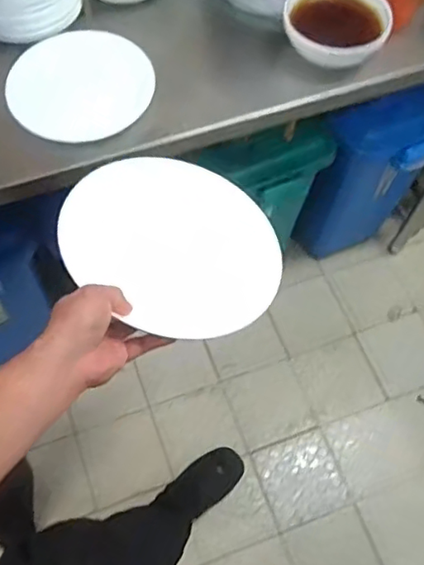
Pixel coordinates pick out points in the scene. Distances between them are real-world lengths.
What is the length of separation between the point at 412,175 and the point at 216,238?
43.82 inches

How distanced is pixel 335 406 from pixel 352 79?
1.003 meters

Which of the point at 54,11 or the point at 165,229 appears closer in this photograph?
the point at 165,229

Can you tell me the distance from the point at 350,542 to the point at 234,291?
3.888ft

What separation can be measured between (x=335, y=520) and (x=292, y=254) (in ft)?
2.527

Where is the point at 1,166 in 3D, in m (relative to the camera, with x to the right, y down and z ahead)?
(-0.361, -0.197, 1.001)

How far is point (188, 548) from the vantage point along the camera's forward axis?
5.028ft

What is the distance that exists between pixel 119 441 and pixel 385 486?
75.0cm

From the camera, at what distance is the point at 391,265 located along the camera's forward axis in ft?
6.373

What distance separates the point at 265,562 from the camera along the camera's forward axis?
155.0cm

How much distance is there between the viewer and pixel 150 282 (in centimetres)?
66.2

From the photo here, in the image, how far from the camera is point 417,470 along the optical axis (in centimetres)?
165.7

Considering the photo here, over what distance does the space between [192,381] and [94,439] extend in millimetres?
325

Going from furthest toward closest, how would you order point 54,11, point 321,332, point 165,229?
point 321,332 > point 54,11 > point 165,229

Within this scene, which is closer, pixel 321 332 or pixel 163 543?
pixel 163 543

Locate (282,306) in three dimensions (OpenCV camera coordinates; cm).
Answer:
(21.6, 7.8, 184.2)

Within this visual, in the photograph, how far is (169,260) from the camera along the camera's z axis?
0.685m

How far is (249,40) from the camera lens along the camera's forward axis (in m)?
1.164

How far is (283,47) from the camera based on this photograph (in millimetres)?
1153

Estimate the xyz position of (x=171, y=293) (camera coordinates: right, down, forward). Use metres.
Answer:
(-0.046, 0.013, 0.661)

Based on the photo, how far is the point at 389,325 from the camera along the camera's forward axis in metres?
1.841

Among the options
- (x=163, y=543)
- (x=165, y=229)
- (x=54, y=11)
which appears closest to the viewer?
(x=165, y=229)

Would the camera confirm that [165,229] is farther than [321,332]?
No
